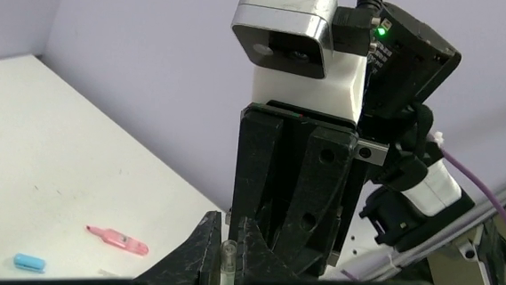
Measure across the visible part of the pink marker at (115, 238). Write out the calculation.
Actual size ≈ 12.0 cm
Edge pixels: (86, 226), (147, 252)
Size in pixels = √((147 - 86)² + (252 - 226)²) = 66 px
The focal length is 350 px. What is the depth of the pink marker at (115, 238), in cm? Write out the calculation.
Depth = focal length × actual size / size in pixels = 350 × 12.0 / 66 = 63.6 cm
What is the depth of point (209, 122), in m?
0.840
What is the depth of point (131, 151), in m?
0.827
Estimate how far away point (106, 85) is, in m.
0.871
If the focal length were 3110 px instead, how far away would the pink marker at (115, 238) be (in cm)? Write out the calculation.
Depth = focal length × actual size / size in pixels = 3110 × 12.0 / 66 = 565.5 cm
